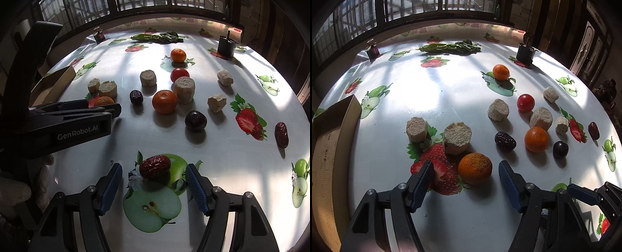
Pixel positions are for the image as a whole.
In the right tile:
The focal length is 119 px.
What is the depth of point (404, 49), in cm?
34.3
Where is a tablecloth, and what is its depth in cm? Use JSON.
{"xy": [447, 93], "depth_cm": 18.7}
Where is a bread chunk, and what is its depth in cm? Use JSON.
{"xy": [457, 138], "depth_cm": 11.8}
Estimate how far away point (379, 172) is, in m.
0.109
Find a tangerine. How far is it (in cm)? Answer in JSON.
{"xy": [475, 168], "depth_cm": 9.8}
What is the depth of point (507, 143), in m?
0.124
